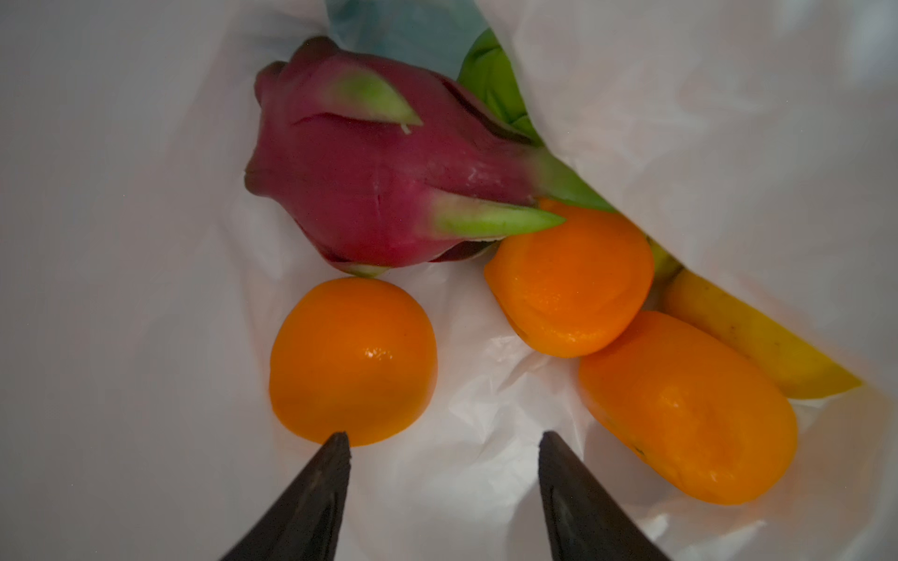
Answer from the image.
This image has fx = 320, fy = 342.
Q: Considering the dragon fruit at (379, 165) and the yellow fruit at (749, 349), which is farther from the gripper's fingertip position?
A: the yellow fruit
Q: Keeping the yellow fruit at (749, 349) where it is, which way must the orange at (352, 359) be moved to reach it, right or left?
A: right
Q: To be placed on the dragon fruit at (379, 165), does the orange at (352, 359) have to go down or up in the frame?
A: up
